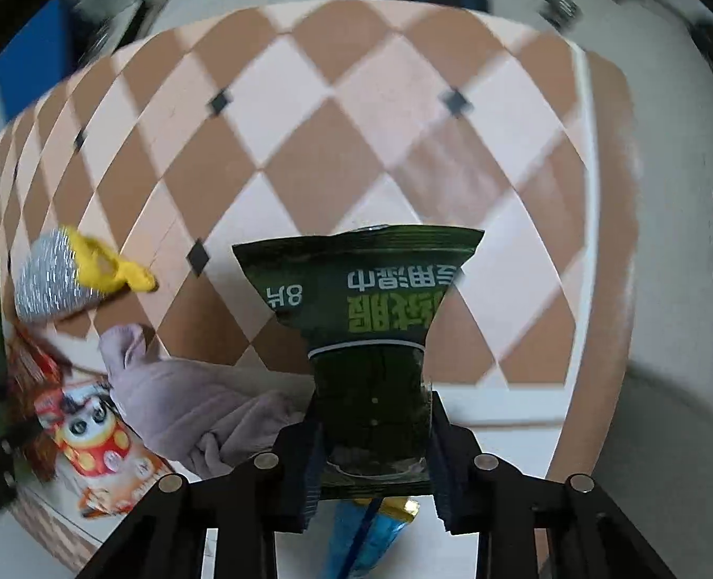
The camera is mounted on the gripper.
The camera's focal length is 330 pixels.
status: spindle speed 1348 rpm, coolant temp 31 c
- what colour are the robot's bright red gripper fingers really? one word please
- black
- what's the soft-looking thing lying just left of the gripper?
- a crumpled purplish-grey cloth
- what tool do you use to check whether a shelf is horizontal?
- a spirit level
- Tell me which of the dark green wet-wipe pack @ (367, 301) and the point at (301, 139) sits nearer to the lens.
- the dark green wet-wipe pack @ (367, 301)
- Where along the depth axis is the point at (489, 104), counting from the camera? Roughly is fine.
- 5in
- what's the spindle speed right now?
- the spindle speed is 1348 rpm.
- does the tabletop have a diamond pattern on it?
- yes, it's covered in a diamond pattern.
